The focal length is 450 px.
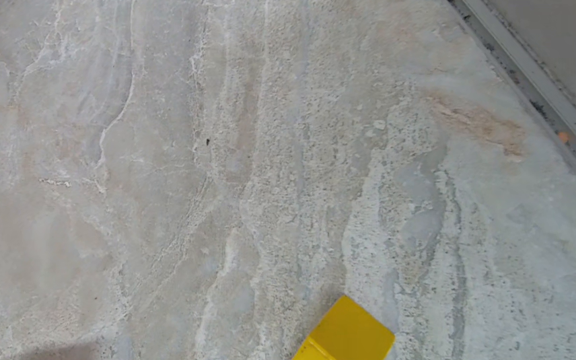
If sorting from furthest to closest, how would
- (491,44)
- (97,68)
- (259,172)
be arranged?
(491,44)
(97,68)
(259,172)

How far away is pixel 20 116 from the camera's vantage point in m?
0.312

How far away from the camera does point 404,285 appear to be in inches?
10.32

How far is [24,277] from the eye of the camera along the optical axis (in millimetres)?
271

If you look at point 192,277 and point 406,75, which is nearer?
point 192,277

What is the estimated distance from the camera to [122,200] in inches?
11.24

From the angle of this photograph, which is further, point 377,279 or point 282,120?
point 282,120

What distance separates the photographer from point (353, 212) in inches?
10.85

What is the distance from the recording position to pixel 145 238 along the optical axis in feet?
0.906

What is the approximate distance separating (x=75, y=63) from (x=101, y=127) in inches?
2.53

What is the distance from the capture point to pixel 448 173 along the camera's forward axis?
0.920 ft

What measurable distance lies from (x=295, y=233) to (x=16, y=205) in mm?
193

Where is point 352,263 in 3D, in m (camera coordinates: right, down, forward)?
(0.031, 0.041, 0.267)

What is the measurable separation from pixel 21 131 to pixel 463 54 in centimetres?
30.5

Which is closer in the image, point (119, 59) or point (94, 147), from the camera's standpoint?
point (94, 147)

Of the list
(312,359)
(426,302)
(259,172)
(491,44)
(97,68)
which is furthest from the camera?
(491,44)

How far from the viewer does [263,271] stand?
26.7cm

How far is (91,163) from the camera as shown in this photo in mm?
295

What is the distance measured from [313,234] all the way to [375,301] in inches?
1.71

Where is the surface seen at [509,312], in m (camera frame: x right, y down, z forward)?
(0.099, 0.057, 0.257)

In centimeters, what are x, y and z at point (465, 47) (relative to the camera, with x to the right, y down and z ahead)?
(10.2, -7.6, 30.5)

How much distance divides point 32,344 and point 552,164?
1.007 feet

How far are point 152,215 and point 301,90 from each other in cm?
12.3
